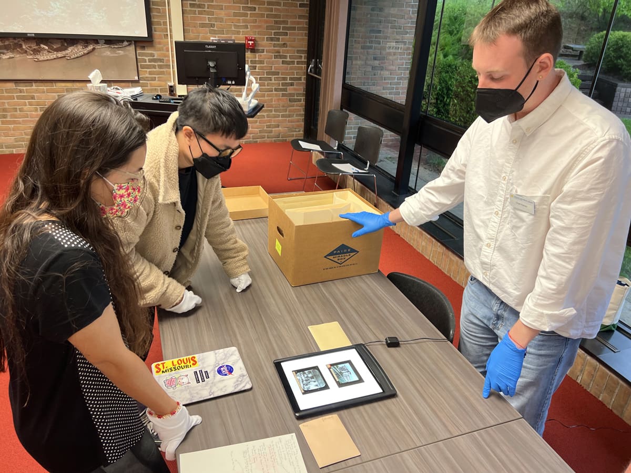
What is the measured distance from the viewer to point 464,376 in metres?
1.45

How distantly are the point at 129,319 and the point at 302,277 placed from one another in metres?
0.79

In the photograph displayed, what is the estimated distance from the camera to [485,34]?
1273 mm

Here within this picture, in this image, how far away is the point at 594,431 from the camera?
7.22ft

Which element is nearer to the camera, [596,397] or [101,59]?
[596,397]

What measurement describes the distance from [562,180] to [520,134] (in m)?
0.20

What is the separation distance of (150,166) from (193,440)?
879 mm

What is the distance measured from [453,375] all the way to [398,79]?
3798mm

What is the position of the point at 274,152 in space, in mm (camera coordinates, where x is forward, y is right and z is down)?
(6273, -588, -1195)

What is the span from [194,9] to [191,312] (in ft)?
17.1

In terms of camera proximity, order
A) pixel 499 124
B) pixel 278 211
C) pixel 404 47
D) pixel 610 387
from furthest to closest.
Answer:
pixel 404 47, pixel 610 387, pixel 278 211, pixel 499 124

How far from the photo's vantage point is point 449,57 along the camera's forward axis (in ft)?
12.3

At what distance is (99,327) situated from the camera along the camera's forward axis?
0.93 meters

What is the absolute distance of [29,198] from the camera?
946 millimetres

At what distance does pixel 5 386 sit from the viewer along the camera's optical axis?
234 centimetres

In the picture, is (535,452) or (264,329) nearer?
(535,452)

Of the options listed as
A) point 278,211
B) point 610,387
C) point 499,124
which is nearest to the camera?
point 499,124

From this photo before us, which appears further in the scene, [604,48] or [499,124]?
[604,48]

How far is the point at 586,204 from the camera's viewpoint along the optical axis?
1.19m

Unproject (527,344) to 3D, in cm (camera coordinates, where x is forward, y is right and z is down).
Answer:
(132, 64, 32)

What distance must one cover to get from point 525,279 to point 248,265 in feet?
3.74

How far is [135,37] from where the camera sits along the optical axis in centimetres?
544

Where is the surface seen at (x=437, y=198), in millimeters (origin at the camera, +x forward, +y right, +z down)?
(1809, 500, -157)
